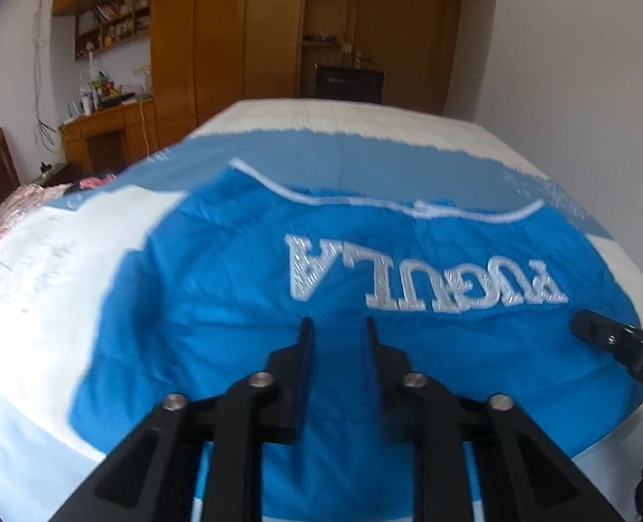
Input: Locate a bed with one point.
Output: (x=360, y=113)
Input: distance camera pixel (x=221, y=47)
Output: The camera is 56 inches from pixel (x=221, y=47).
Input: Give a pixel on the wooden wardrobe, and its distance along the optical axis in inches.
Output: (x=225, y=37), 54 inches
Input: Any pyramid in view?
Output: no
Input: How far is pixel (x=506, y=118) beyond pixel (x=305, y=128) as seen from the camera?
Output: My estimate is 32 inches.
